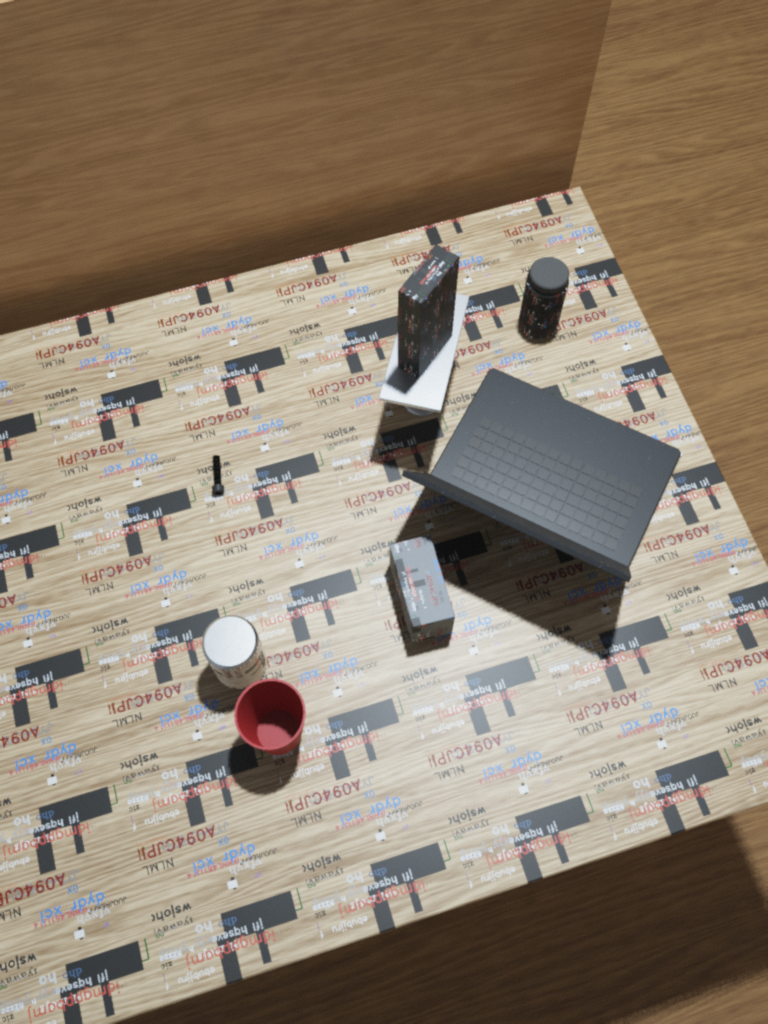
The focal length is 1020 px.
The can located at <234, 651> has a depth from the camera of 1.32m.
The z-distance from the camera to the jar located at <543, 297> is 1.53m.
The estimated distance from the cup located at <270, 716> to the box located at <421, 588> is 0.27m.
